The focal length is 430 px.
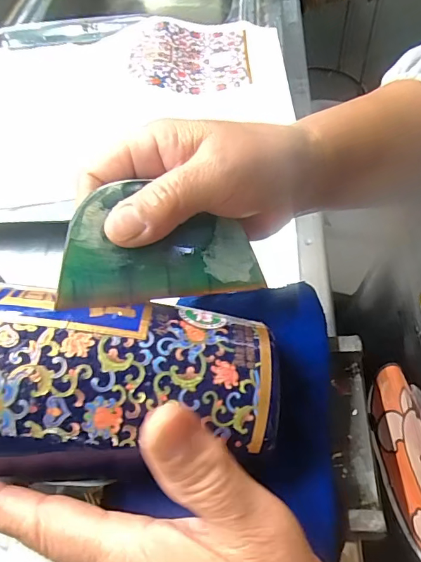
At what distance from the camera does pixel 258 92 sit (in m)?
0.485

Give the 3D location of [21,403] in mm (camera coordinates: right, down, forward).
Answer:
(-70, 45, 159)

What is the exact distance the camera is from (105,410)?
0.533ft

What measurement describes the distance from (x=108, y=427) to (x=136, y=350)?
0.099ft

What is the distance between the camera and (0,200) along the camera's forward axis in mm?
837

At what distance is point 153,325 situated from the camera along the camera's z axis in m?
0.181

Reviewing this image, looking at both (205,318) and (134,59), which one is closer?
(205,318)

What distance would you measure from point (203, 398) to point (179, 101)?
15.78 inches

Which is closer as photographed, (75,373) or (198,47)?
(75,373)

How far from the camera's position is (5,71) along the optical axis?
25.30 inches

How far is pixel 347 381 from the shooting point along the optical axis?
0.264 m

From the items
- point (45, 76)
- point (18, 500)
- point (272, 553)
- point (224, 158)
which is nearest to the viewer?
point (272, 553)

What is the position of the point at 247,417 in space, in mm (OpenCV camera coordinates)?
(15, 54, 171)

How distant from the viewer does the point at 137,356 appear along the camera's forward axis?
0.170 meters

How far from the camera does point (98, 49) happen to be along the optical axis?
0.600 meters

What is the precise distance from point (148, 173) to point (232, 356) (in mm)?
96

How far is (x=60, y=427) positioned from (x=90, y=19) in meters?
0.586

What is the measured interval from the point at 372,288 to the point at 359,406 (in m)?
0.078

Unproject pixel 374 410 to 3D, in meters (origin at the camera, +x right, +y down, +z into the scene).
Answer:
(0.112, 0.089, 0.295)

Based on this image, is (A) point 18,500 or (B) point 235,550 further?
(A) point 18,500

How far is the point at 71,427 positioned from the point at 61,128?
689 mm

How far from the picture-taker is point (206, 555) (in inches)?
5.62

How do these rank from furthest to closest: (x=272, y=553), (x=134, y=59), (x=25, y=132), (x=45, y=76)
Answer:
(x=25, y=132)
(x=45, y=76)
(x=134, y=59)
(x=272, y=553)
